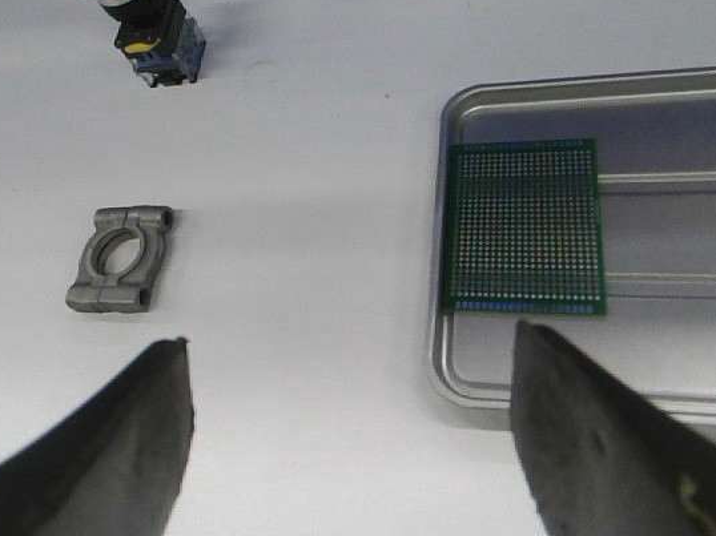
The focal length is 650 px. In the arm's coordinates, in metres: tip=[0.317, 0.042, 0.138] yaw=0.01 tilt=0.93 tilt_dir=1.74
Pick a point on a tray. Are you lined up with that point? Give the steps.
Tray: pixel (680, 136)
Going straight down, the gripper lands at: (440, 494)
Error right in the picture ~ 0.112 m
Error up in the picture ~ 0.131 m
Picture right, in the arm's axes = (cos(yaw), sin(yaw)) = (cos(0.01), sin(0.01)) = (1.000, 0.010)
Picture up, in the arm's axes = (-sin(yaw), cos(yaw)) = (-0.010, 1.000)
Move = error right * picture right + error up * picture up = 0.112 * (1.000, 0.010) + 0.131 * (-0.010, 1.000) = (0.111, 0.132) m
Goal = tip + move = (0.317, 0.042) + (0.111, 0.132) = (0.428, 0.174) m
Length of the move = sqrt(0.111**2 + 0.132**2) = 0.172 m
Lined up (within 0.02 m)? 0.172 >= 0.02, so no
